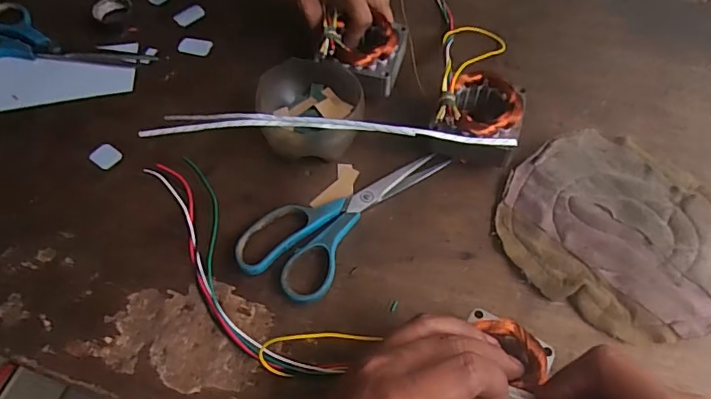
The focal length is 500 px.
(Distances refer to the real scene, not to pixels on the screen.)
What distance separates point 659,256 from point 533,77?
8.31 inches

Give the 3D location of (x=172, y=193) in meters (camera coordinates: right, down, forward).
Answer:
(-0.159, -0.005, 0.431)

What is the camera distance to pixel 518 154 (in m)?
0.451

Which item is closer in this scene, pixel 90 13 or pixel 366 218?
pixel 366 218

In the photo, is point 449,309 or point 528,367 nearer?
point 528,367

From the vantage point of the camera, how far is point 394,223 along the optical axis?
42.0cm

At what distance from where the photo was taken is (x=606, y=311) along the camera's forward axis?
1.218 ft

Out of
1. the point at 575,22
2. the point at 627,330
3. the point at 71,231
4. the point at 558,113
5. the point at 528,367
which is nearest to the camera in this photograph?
the point at 528,367

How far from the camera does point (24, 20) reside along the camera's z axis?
0.548 meters

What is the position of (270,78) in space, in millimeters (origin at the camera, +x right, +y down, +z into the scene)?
(-77, -109, 452)

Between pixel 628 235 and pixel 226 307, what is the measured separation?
32.2cm

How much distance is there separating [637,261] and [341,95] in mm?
285

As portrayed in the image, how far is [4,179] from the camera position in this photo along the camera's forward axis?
1.448 feet

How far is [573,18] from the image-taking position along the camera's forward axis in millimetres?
556

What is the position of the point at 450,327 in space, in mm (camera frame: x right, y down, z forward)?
(59, 79, 308)

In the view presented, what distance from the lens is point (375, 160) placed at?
452 mm

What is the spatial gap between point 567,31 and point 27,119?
0.556 metres

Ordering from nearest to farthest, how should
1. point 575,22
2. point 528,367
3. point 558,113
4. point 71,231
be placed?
1. point 528,367
2. point 71,231
3. point 558,113
4. point 575,22

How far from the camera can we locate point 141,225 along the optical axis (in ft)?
1.366

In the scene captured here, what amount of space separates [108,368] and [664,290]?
0.417 metres

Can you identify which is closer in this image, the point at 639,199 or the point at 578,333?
the point at 578,333

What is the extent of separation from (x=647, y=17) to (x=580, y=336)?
0.386 metres

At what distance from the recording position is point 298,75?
18.32 inches
